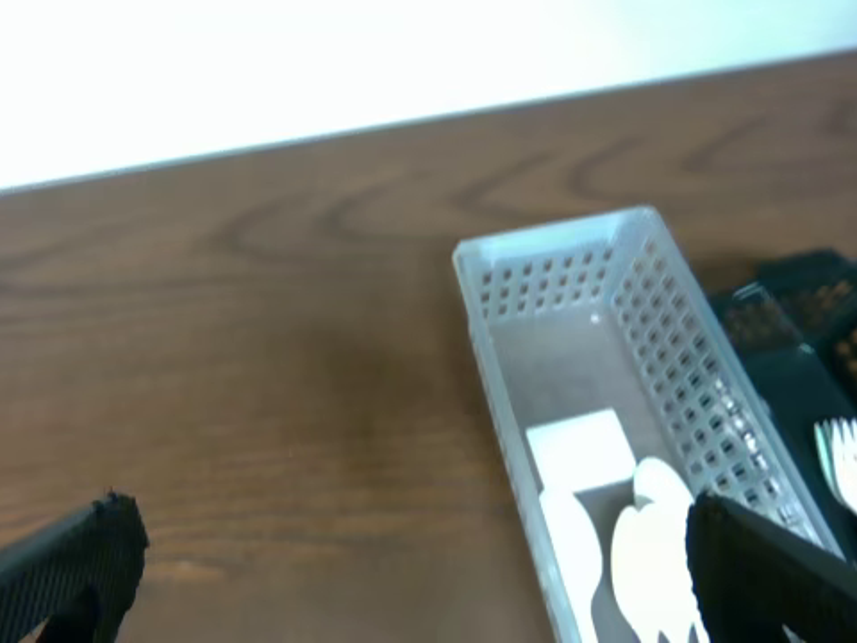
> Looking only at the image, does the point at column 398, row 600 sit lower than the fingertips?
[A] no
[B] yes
[B] yes
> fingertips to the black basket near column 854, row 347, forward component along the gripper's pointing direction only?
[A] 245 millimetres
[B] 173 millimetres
[A] 245 millimetres
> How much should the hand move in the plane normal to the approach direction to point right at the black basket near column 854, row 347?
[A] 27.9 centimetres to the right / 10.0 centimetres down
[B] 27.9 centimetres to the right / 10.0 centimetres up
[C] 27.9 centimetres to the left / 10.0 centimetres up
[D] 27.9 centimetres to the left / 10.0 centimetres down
[A] 27.9 centimetres to the right / 10.0 centimetres down
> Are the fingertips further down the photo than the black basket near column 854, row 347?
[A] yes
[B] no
[A] yes
